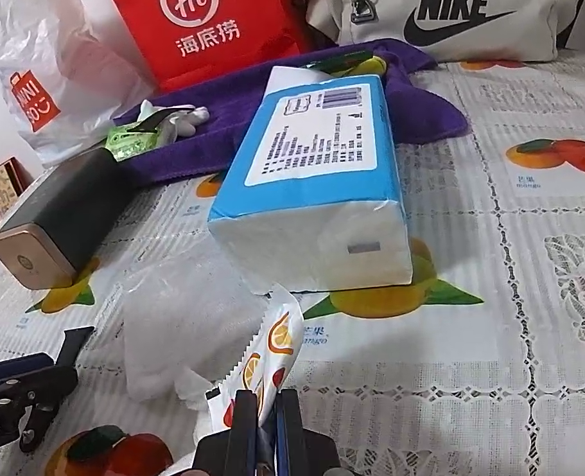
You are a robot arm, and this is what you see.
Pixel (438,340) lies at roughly 0.160 m from the camera.
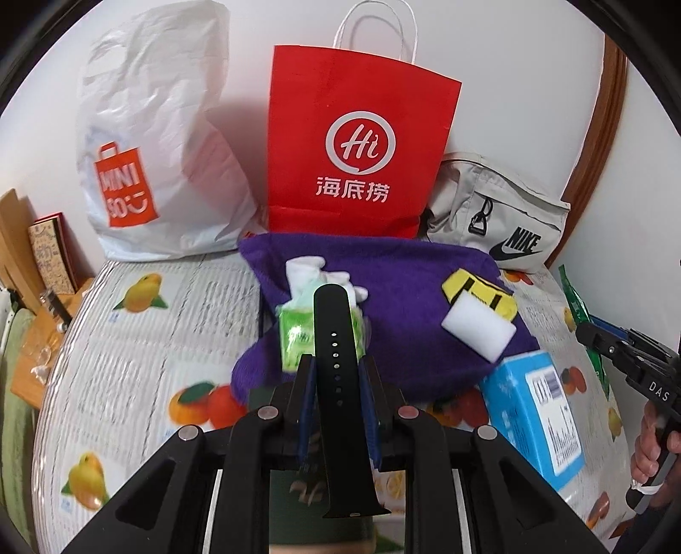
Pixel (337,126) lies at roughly 0.261 m from the camera.
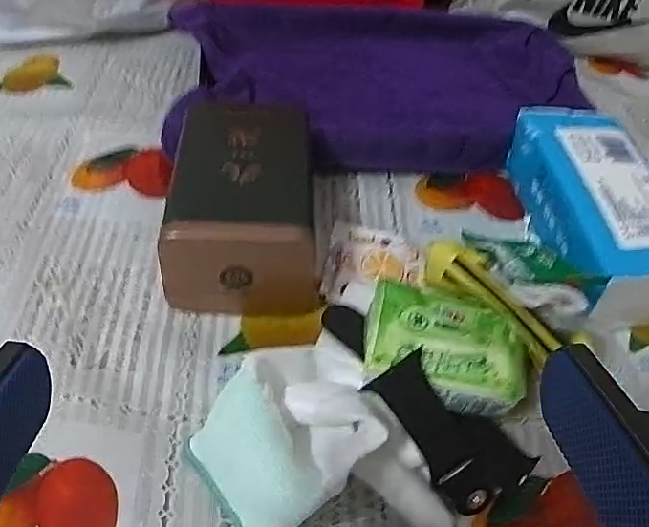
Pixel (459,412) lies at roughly 0.263 m from the camera.
